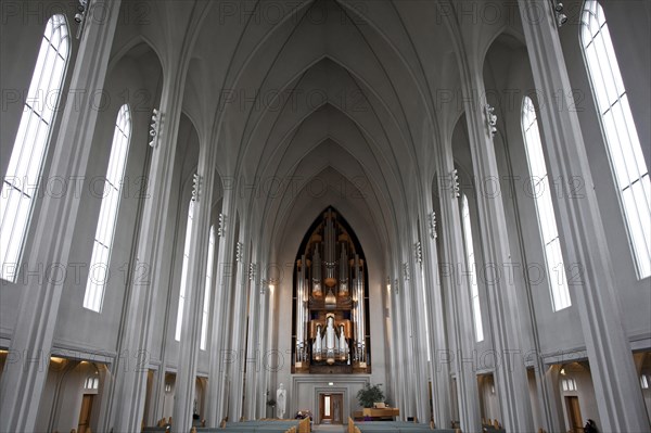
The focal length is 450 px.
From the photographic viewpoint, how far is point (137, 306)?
33.3 feet

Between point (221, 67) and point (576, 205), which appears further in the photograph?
point (221, 67)

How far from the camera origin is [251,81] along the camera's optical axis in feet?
58.5

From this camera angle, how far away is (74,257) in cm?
1190

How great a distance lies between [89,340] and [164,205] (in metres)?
4.42

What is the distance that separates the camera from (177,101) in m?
11.9

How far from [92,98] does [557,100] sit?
754 cm

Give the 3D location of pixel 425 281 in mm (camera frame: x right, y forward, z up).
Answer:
(3930, 17734, -2549)

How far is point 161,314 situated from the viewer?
17016mm

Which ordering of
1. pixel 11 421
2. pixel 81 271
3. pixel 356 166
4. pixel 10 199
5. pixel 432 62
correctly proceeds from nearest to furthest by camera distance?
pixel 11 421
pixel 10 199
pixel 81 271
pixel 432 62
pixel 356 166

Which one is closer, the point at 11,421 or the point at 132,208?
the point at 11,421

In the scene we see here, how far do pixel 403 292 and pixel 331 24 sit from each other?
13.8 meters

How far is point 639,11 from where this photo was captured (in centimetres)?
871

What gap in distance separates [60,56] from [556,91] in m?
10.6

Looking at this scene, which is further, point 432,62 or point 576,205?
point 432,62

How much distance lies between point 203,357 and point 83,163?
15.4m

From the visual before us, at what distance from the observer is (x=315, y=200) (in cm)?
3080

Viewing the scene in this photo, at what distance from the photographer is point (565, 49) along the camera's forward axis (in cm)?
1112

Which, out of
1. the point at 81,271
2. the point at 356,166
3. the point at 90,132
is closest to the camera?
the point at 90,132

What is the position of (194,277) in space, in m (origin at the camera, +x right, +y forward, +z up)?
(-4.14, 14.33, -1.92)

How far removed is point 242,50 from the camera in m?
15.8

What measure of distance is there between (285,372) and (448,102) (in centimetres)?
1990

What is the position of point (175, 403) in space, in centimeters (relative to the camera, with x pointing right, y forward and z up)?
(-410, 1235, -509)
